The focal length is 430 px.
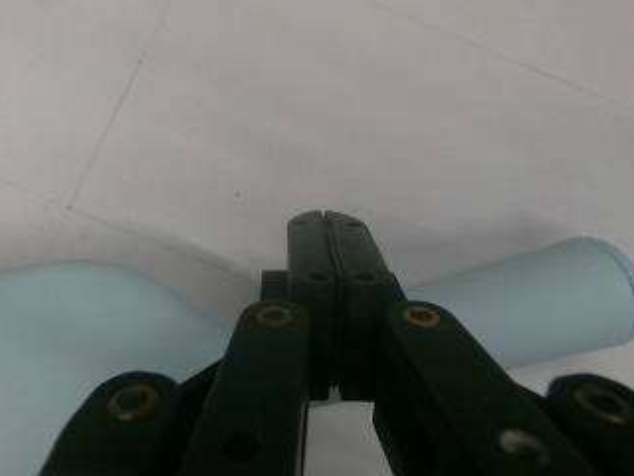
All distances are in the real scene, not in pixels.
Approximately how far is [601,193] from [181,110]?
137 millimetres

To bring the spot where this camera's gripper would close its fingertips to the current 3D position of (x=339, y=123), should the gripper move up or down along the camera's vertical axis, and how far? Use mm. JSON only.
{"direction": "up", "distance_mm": 45}

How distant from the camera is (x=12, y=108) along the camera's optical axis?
0.125 meters

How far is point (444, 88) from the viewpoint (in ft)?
0.470

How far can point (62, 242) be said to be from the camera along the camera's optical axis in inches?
4.78

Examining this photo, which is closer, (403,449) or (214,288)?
(403,449)

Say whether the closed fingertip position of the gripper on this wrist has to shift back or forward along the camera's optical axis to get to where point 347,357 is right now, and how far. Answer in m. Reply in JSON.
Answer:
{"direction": "back", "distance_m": 0.031}

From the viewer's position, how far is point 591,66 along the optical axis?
0.494 ft

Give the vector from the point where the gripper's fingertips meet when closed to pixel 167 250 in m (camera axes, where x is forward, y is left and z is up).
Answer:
(0.012, 0.046, 0.005)

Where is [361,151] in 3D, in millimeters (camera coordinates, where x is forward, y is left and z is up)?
(137, -14, 27)

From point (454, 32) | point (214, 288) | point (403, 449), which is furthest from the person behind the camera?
point (454, 32)

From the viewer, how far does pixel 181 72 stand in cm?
13.3

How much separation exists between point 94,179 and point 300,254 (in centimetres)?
7.4

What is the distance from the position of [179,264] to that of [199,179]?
1.04 inches

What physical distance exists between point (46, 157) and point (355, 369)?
4.33 inches

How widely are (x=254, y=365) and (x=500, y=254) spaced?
0.328ft

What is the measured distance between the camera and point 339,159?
135 mm

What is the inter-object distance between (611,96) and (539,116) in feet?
0.087

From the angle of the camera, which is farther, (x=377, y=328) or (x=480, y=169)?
(x=480, y=169)

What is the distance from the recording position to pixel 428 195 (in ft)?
0.451

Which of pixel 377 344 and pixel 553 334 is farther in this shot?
pixel 553 334

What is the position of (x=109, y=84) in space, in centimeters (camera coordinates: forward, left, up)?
(13.0, 6.5, 4.8)

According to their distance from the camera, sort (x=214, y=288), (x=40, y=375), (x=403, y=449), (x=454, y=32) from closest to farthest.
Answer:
1. (x=403, y=449)
2. (x=40, y=375)
3. (x=214, y=288)
4. (x=454, y=32)

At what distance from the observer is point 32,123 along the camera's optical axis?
125 mm

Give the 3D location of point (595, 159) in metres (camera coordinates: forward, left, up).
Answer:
(0.146, -0.090, 0.025)

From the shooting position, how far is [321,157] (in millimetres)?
135

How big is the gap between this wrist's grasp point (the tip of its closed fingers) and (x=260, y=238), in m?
0.026
